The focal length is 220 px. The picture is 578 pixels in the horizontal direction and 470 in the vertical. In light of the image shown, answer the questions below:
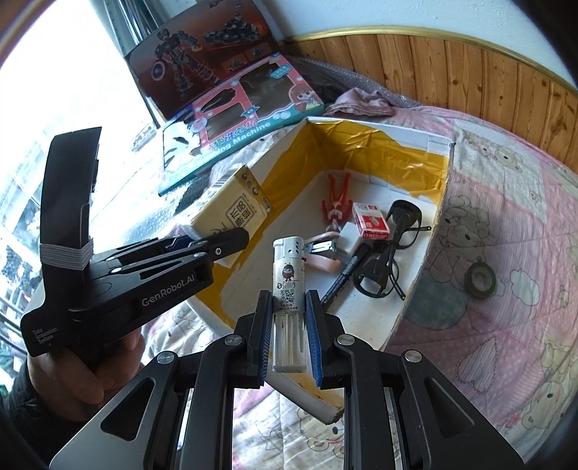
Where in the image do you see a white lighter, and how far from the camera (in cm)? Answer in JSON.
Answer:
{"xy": [287, 289], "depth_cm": 12.0}

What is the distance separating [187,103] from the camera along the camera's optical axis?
0.582m

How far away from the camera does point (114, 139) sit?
3.156 meters

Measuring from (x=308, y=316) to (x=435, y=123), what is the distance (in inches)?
21.44

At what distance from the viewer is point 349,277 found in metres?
0.270

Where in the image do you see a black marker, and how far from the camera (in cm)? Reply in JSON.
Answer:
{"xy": [344, 278], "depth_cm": 26.7}

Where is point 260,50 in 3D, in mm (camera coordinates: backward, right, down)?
(-509, -81, -592)

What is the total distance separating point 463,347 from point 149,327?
49.1cm

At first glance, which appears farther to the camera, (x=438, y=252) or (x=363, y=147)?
(x=363, y=147)

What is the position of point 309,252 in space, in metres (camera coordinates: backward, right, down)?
(-0.293, 0.031, 0.017)

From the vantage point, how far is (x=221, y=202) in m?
0.167

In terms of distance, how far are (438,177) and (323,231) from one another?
19.0 centimetres

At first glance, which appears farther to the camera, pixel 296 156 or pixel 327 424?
pixel 296 156

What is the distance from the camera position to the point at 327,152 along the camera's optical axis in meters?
0.354

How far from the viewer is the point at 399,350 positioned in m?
0.206

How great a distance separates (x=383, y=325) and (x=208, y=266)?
0.209 m

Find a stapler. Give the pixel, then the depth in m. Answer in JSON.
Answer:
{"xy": [323, 249], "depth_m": 0.280}

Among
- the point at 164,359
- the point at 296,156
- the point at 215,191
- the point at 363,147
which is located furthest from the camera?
the point at 296,156

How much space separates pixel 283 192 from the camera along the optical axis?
340 millimetres

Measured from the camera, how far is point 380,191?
0.337m
